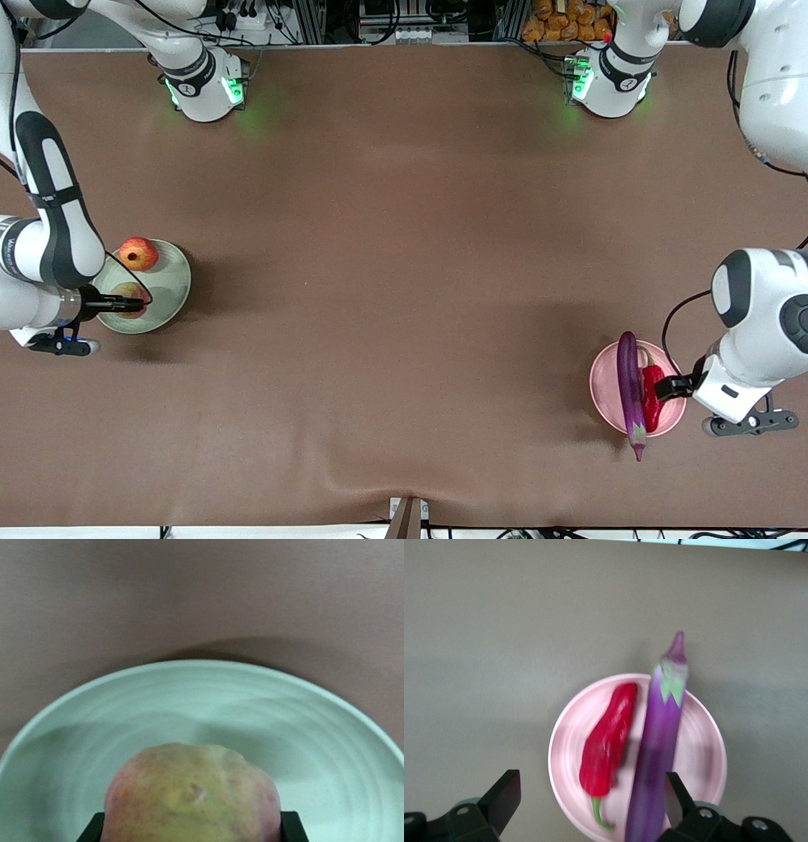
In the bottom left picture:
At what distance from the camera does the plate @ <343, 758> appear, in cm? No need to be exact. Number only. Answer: 20
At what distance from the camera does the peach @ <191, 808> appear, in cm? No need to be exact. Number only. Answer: 13
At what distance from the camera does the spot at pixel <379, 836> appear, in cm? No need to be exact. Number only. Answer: 21
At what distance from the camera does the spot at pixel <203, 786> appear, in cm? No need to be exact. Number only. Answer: 13
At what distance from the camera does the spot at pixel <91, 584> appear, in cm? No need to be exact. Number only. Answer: 18
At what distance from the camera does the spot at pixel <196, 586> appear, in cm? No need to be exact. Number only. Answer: 18
